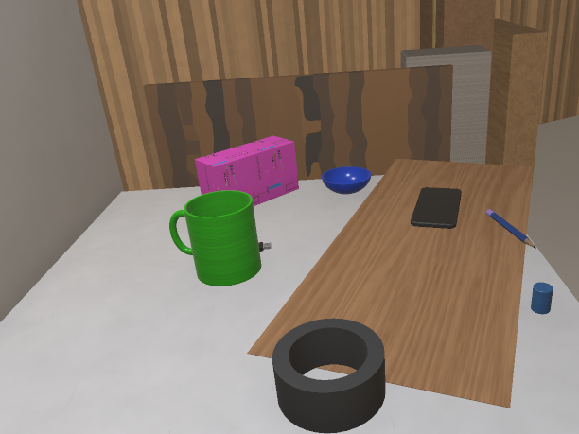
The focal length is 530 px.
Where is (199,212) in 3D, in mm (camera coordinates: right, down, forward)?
(-127, -7, 762)

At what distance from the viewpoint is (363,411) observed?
0.48 m

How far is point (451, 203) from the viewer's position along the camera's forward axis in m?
0.87

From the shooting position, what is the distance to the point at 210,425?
506mm

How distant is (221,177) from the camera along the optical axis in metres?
0.91

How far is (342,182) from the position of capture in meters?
1.02

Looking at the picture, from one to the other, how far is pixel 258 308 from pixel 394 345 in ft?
0.60

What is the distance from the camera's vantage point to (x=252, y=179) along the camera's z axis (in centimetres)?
94.8

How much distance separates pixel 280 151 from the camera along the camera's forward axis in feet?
3.18

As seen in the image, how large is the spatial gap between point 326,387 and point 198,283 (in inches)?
12.85

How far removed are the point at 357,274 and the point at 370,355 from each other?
230 mm

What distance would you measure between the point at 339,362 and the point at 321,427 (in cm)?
9.2

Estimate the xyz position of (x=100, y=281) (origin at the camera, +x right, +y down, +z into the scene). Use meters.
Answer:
(-0.266, 0.091, 0.777)

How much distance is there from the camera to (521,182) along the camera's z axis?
949 millimetres

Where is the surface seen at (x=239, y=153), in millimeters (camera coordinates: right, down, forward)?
(-87, -112, 945)

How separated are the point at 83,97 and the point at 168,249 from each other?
13.19 inches

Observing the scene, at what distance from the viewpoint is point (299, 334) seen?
1.759 feet
